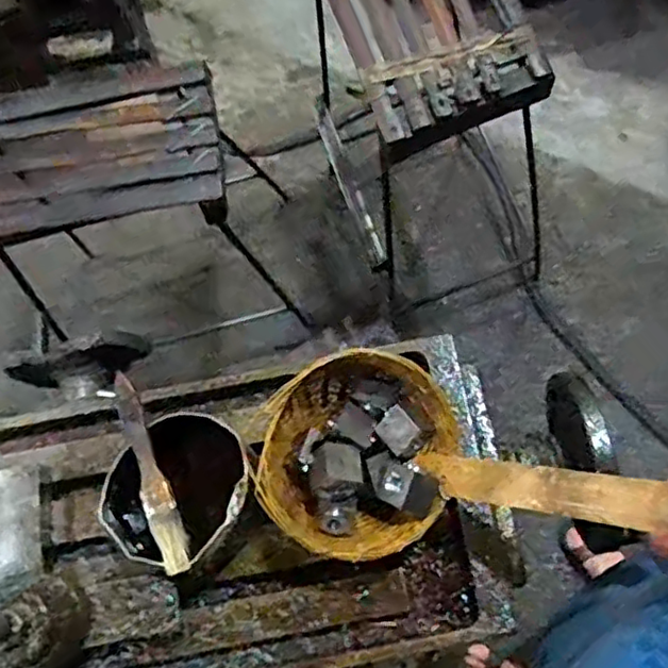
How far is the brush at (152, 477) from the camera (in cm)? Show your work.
Edges: (114, 378), (183, 573)
Physical size parallel to the image plane ≈ 14.9 cm
Size in the image = √((183 - 114)² + (573 - 378)²) = 207 px
Focal length ≈ 700 px
Depth = focal length · physical size / size in the image = 700 · 14.9 / 207 = 50.4 cm
